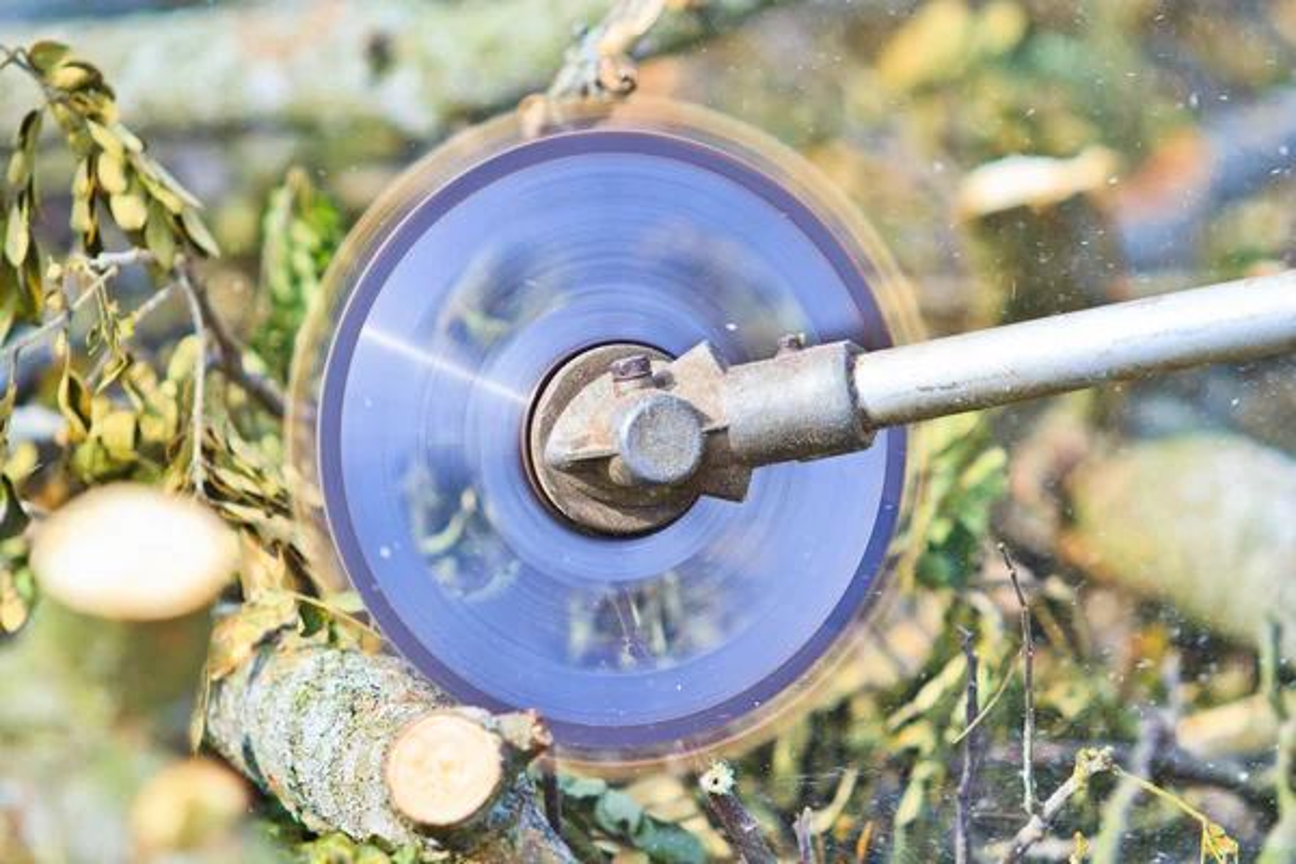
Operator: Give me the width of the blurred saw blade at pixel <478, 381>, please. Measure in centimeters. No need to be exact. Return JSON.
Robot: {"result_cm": 26}
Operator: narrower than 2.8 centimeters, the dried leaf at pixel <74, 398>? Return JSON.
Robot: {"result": true}
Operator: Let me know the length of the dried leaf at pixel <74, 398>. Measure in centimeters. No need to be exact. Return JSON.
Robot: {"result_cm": 4}
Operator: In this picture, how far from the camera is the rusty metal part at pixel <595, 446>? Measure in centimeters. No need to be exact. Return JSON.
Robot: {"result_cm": 85}
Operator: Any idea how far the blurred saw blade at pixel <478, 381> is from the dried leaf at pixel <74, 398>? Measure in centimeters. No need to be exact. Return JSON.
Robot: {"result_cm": 16}
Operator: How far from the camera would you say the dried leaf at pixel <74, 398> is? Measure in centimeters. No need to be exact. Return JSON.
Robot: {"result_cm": 93}
